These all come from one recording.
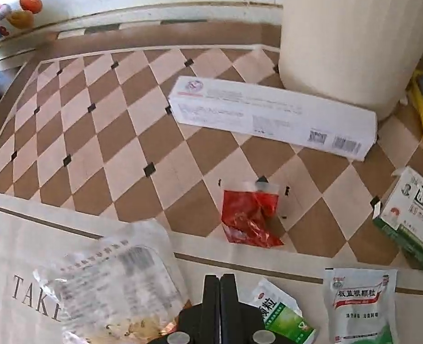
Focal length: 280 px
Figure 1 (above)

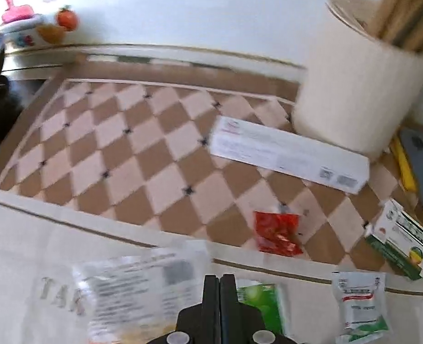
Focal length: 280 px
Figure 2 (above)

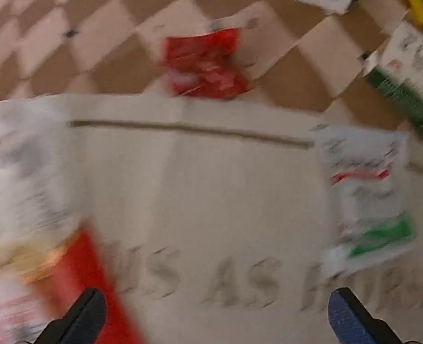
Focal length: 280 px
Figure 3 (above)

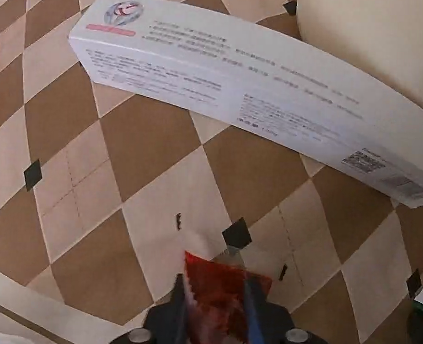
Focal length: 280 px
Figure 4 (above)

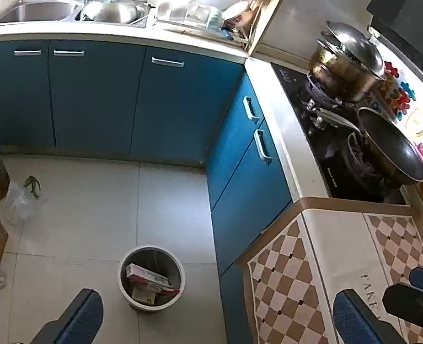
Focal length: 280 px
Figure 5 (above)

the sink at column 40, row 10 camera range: 105.8 cm.
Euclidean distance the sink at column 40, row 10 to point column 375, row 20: 160.3 cm.
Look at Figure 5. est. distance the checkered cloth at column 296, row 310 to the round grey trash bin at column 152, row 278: 60.9 cm.
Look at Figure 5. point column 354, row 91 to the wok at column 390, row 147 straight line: 25.5 cm.
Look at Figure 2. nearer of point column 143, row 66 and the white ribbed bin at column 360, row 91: The white ribbed bin at column 360, row 91.
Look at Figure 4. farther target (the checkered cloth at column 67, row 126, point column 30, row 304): The checkered cloth at column 67, row 126.
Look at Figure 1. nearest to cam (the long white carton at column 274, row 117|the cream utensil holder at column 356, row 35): The cream utensil holder.
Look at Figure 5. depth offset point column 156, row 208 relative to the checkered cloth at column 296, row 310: 85.4 cm.
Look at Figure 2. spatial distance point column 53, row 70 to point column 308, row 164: 60.8 cm.
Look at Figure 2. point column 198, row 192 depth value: 38.9 cm.
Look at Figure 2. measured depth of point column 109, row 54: 54.9 cm.
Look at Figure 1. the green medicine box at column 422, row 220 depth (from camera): 22.8 cm.
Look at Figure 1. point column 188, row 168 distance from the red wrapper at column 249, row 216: 9.6 cm.
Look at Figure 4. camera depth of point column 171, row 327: 8.2 cm.
